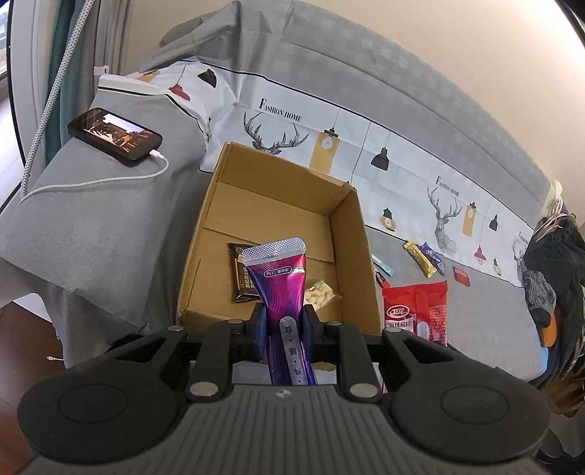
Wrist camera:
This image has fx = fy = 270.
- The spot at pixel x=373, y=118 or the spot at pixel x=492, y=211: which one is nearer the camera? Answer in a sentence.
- The spot at pixel x=373, y=118 is the nearer one.
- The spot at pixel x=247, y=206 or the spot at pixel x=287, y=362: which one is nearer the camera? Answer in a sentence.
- The spot at pixel x=287, y=362 is the nearer one.
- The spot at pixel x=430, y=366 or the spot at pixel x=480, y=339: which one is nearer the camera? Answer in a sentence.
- The spot at pixel x=430, y=366 is the nearer one.
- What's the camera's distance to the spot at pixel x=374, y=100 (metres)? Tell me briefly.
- 0.657 m or so.
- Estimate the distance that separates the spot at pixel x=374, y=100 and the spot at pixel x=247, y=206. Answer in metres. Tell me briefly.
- 0.478 m or so.
